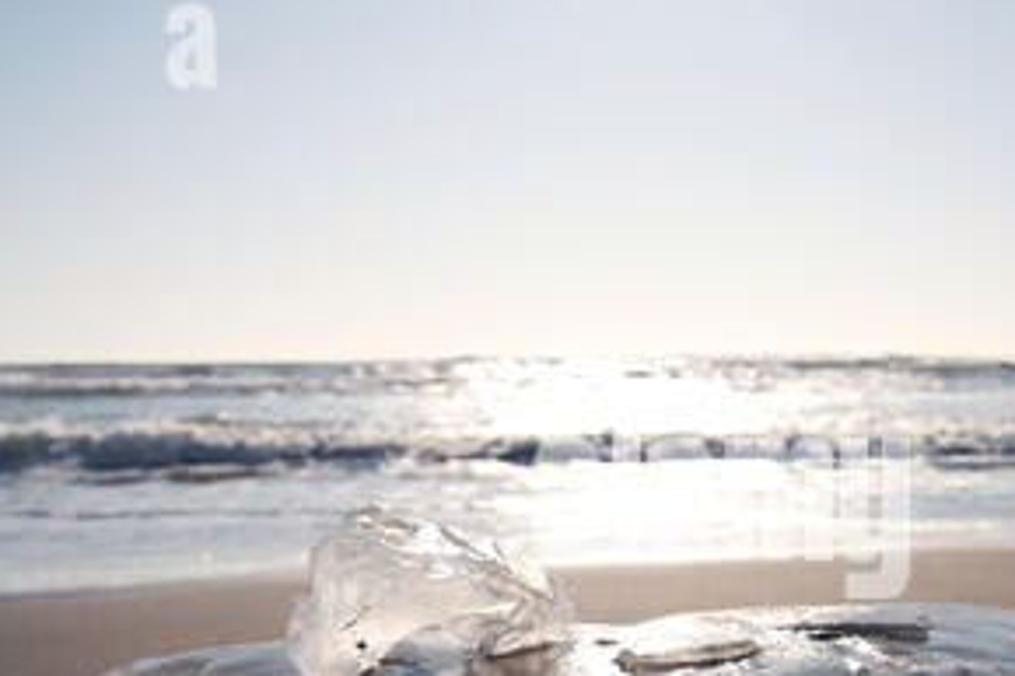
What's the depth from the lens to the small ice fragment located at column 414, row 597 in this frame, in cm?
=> 69.6
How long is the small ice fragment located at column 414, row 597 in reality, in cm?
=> 10.4
